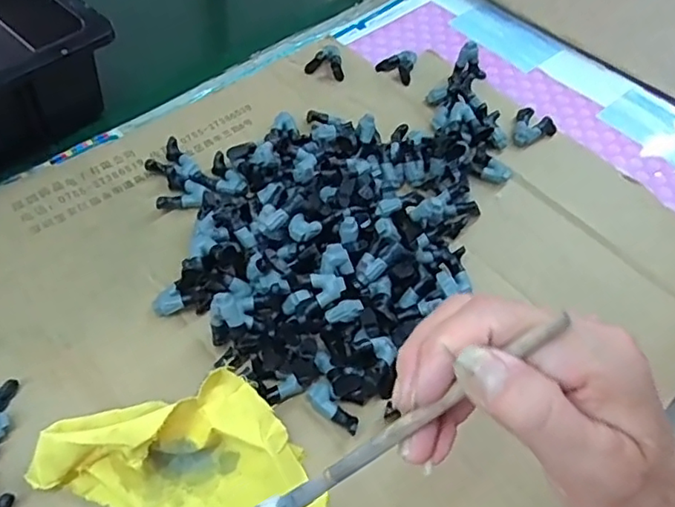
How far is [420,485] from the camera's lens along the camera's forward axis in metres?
0.350

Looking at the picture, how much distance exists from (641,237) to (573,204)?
0.189ft

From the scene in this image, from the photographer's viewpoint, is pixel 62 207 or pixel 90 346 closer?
pixel 90 346

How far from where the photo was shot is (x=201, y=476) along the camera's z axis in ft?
1.094

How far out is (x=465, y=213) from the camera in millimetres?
460

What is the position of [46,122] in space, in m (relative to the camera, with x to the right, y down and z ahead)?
(-0.234, -0.105, 0.449)

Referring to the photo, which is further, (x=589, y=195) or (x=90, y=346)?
(x=589, y=195)

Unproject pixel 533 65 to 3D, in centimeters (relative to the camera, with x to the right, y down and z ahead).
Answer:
(20.3, -19.5, 59.7)

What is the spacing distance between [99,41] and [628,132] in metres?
0.478

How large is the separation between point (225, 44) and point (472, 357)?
3.208 feet

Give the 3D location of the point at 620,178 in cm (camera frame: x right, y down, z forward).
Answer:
(24.4, -6.5, 49.9)

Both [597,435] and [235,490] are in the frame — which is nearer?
[597,435]

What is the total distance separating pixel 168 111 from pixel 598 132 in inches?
15.86

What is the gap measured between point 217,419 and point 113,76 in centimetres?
80.0

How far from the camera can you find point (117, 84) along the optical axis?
3.143ft

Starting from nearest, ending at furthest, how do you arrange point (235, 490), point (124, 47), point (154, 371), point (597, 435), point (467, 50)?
point (597, 435), point (235, 490), point (154, 371), point (467, 50), point (124, 47)

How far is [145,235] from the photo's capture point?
0.431 m

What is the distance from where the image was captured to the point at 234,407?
33.3cm

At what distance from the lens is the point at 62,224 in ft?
1.403

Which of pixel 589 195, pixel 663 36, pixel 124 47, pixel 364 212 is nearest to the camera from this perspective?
pixel 364 212

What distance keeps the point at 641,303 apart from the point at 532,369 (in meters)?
0.294

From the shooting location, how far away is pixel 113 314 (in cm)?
39.2

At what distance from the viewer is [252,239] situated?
403mm
